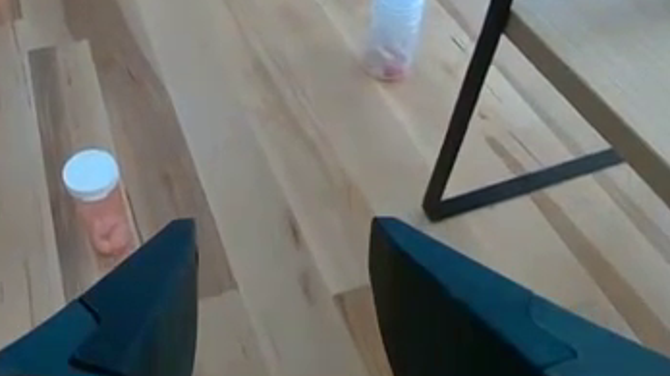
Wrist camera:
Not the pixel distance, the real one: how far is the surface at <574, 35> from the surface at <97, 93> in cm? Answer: 29 centimeters
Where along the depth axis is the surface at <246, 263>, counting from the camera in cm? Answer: The camera is 33 centimeters from the surface at <246, 263>.
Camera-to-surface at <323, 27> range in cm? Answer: The surface at <323, 27> sits about 46 centimeters away.
